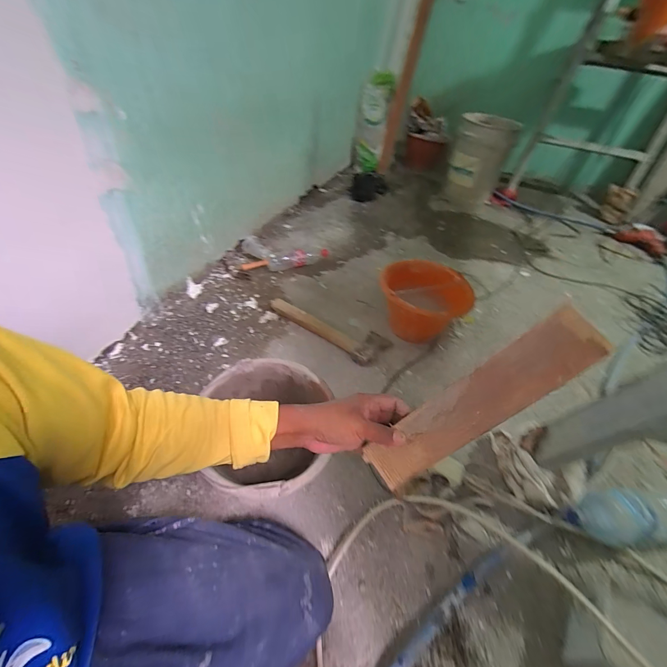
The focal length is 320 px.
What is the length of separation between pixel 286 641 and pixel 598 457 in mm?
750

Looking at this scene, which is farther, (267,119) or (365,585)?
(267,119)

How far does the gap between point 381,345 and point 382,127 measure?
4.959ft

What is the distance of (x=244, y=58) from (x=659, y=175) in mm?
2062

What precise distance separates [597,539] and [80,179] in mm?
1201

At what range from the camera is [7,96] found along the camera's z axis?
533 millimetres

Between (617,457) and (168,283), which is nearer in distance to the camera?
(617,457)

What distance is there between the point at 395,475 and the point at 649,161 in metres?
2.171

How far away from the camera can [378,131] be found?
185.0 centimetres

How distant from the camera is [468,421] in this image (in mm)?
393

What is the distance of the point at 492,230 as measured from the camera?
1555 mm

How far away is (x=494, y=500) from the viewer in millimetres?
643

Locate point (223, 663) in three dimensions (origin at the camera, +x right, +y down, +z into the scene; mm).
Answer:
(-119, 358, 350)

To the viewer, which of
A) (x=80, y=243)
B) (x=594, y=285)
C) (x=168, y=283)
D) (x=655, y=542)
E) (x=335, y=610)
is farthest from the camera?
(x=594, y=285)

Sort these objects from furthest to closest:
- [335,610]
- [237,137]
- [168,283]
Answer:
[237,137] → [168,283] → [335,610]

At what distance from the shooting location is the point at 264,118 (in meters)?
1.106

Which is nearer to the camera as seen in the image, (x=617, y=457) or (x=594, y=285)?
(x=617, y=457)

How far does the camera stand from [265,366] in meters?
0.652

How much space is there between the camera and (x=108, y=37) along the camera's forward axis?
0.662 metres

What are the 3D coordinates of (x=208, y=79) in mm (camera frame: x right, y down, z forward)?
(-316, -642, 818)

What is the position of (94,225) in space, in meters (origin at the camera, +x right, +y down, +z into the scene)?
(-0.529, -0.238, 0.716)

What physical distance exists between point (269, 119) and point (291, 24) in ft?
1.273

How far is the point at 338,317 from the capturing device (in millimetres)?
994
